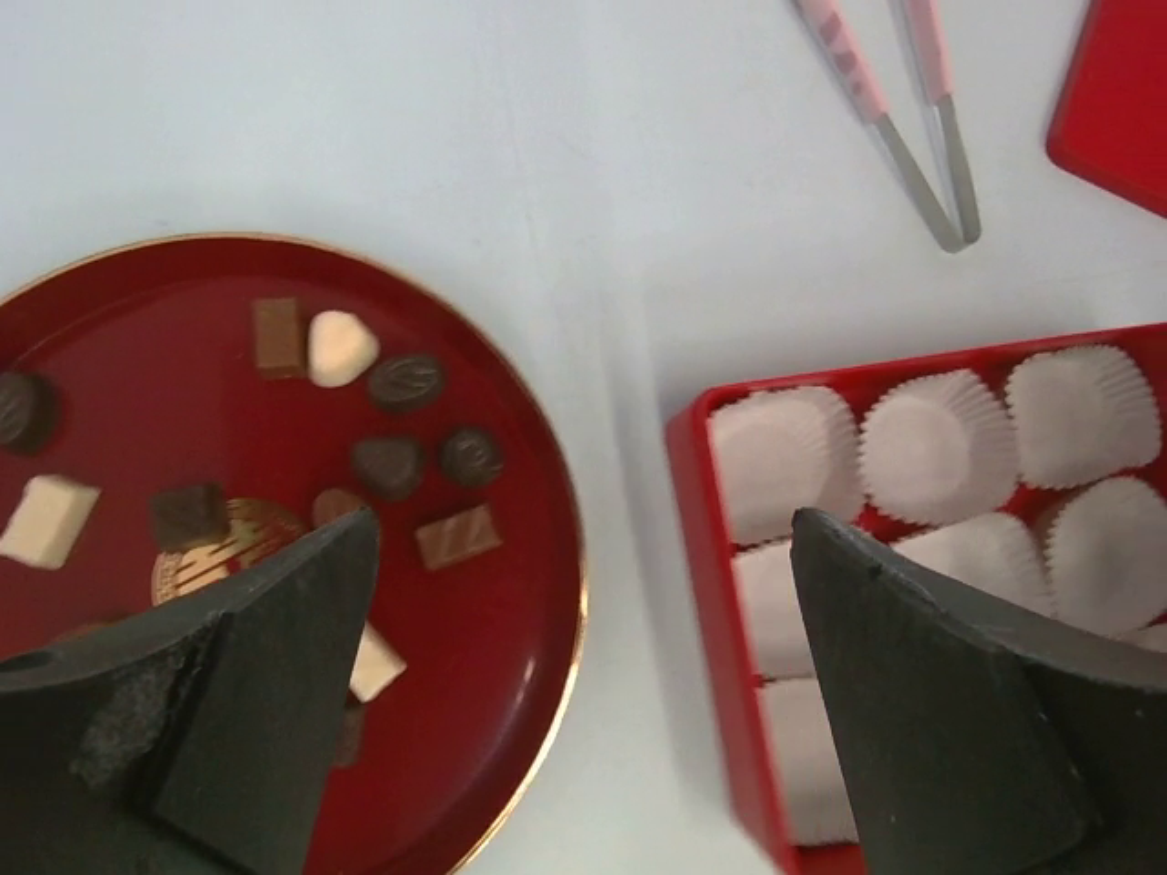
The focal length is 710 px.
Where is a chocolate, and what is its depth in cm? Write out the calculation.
Pixel: (407, 381)
Opposite edges: (368, 388), (444, 379)
Size in the image = sqrt((444 - 368)^2 + (388 - 379)^2) = 77 px
Physical size ≈ 3.4 cm
Distance = focal length * physical size / size in the image = 710 * 3.4 / 77 = 31.4 cm
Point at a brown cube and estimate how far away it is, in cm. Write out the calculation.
Pixel: (281, 354)
Opposite edges: (279, 299), (279, 378)
Size in the image = 378 - 299 = 79 px
Physical size ≈ 3.5 cm
Distance = focal length * physical size / size in the image = 710 * 3.5 / 79 = 31.5 cm
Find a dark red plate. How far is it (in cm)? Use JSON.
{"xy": [139, 329], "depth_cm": 32.1}
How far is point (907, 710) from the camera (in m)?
0.10
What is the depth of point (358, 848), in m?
0.30
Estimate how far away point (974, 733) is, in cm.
7.8
